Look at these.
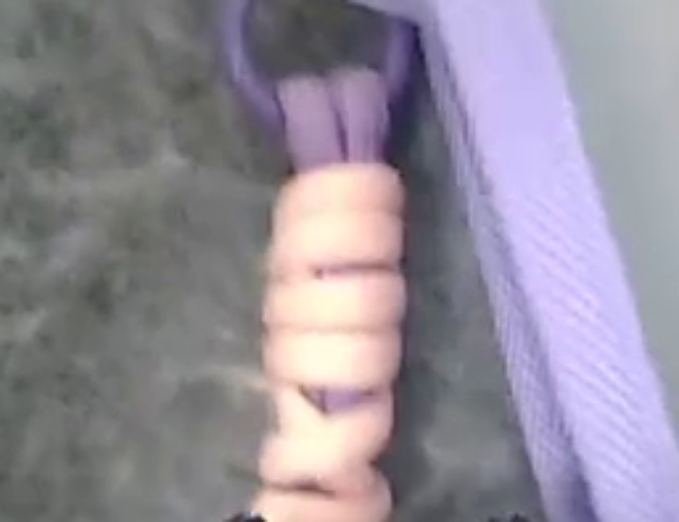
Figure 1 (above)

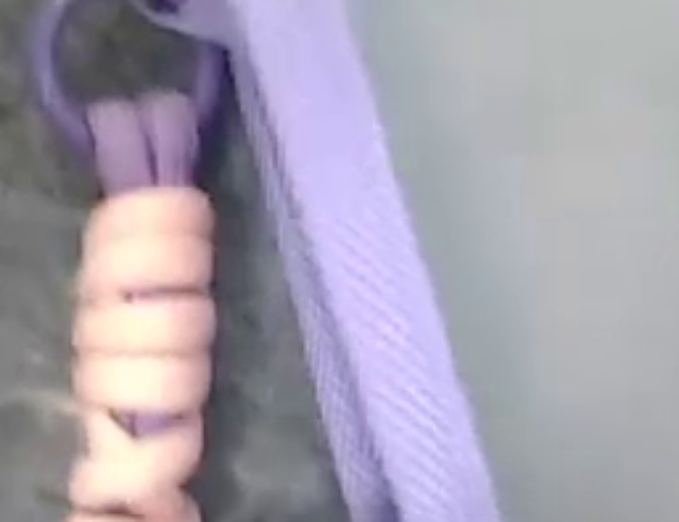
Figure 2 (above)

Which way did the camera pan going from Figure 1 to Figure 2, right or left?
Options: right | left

right

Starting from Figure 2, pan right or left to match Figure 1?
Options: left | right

left

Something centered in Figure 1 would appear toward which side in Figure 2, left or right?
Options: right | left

left

